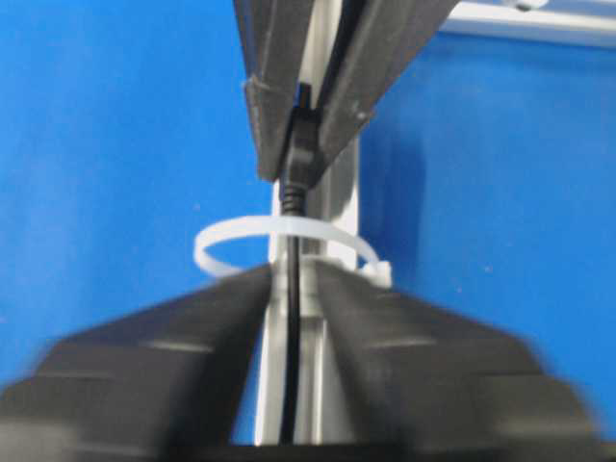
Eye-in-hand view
**Which has the larger distance to the camera, pixel column 323, row 272 or pixel column 386, row 393?**
pixel column 323, row 272

**Can you estimate how far pixel column 323, row 272 is from pixel column 386, row 393?**
6.3 centimetres

**Depth check: which is nearer the camera, pixel column 243, row 255 or pixel column 200, row 374?**
pixel column 200, row 374

**which is deeper pixel column 550, row 124 or pixel column 21, row 289**
pixel column 550, row 124

**Give me the range from the camera to pixel column 424, row 97.**
27.5 centimetres

